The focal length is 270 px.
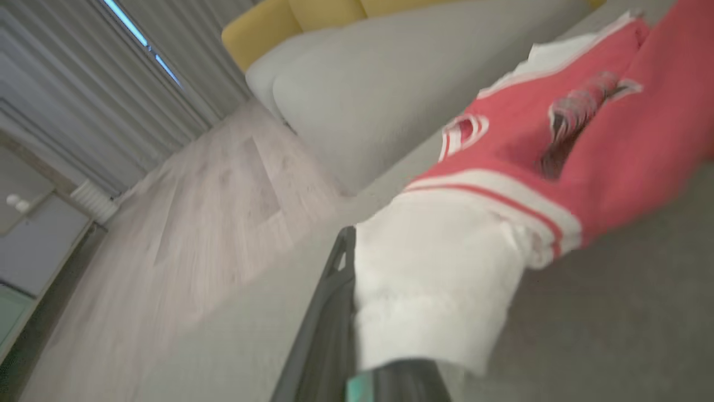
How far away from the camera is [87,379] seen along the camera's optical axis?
969 millimetres

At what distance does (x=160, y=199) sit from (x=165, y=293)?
1.319 m

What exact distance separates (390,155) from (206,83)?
3219 millimetres

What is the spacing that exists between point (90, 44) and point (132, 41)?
13.96 inches

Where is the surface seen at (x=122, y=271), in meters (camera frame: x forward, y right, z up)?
(1.477, -1.301, -0.327)

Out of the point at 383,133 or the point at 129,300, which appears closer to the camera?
the point at 383,133

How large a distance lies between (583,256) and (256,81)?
6.360 feet

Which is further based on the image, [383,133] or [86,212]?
[86,212]

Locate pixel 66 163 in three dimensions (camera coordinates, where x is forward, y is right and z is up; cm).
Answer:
(263.9, -294.4, 50.3)

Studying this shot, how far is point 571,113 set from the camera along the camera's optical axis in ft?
0.566

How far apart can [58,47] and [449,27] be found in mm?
3524

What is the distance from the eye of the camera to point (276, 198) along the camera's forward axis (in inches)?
47.81

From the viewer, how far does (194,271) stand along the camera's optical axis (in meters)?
1.126

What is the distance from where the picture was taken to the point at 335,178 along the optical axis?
1.097 m

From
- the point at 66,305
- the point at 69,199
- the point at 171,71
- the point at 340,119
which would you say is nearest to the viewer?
the point at 340,119

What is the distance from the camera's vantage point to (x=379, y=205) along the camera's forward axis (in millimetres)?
290

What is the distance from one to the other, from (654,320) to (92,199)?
3.285 m

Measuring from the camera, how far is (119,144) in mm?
2803

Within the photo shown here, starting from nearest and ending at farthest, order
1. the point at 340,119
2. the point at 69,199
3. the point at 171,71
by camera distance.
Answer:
the point at 340,119 < the point at 69,199 < the point at 171,71

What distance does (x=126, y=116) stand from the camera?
2.731 meters

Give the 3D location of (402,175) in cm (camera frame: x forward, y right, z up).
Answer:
(31.4, 5.3, 4.3)

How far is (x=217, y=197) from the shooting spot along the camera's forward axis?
5.083 ft
